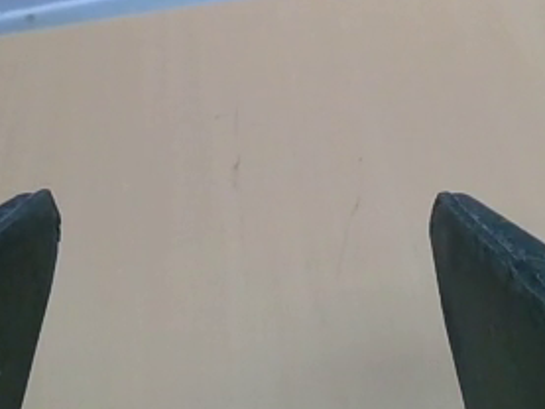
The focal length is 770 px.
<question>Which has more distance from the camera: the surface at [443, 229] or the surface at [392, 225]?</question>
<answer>The surface at [392, 225]</answer>
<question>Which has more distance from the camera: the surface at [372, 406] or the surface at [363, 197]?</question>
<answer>The surface at [363, 197]</answer>
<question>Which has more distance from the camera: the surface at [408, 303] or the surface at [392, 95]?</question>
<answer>The surface at [392, 95]</answer>
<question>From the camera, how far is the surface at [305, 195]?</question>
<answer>0.459 meters</answer>
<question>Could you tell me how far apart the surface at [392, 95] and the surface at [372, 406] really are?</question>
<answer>0.202 meters</answer>
